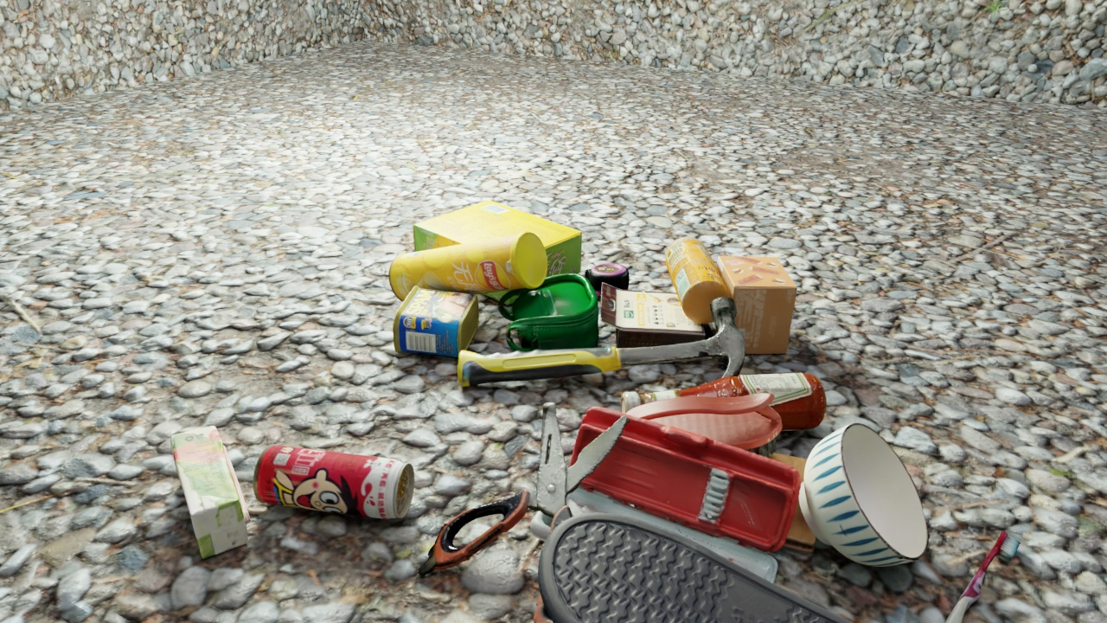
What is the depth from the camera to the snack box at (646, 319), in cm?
98.9
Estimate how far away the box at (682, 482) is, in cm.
67.7
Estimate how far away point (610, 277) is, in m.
1.095
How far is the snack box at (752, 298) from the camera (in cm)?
98.9
